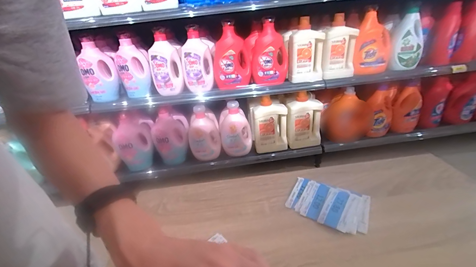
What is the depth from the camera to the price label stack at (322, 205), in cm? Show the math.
Edges: (288, 195), (369, 218)
Real size parallel to the image plane ≈ 13.7 cm
Size in the image = √((369 - 288)² + (218 - 195)²) = 84 px
Focal length ≈ 220 px
Depth = focal length · real size / size in the image = 220 · 13.7 / 84 = 35.9 cm
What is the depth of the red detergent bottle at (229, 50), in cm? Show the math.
Edges: (227, 19), (234, 88)
Real size parallel to the image plane ≈ 35.3 cm
Size in the image = √((234 - 227)² + (88 - 19)²) = 69 px
Depth = focal length · real size / size in the image = 220 · 35.3 / 69 = 112.6 cm
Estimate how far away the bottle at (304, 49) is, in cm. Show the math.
Edges: (308, 16), (303, 82)
Real size parallel to the image plane ≈ 34.4 cm
Size in the image = √((308 - 303)² + (82 - 16)²) = 66 px
Depth = focal length · real size / size in the image = 220 · 34.4 / 66 = 114.7 cm
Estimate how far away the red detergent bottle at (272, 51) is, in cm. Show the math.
Edges: (269, 17), (269, 85)
Real size parallel to the image plane ≈ 34.8 cm
Size in the image = 85 - 17 = 68 px
Depth = focal length · real size / size in the image = 220 · 34.8 / 68 = 112.6 cm
